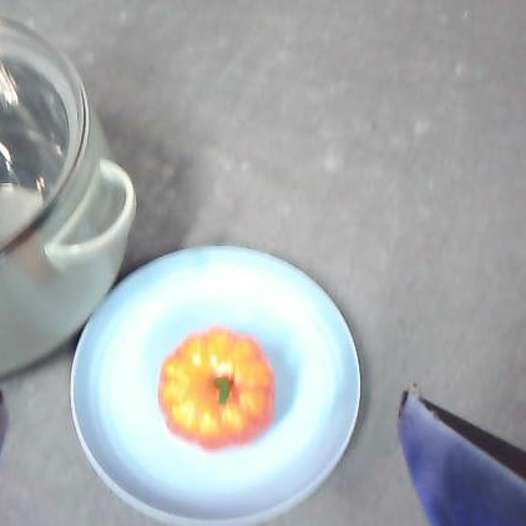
<question>How far does the pumpkin at column 217, row 385 sit from the gripper fingertips in millimeters? No need to be exact. Number only.</question>
<answer>217</answer>
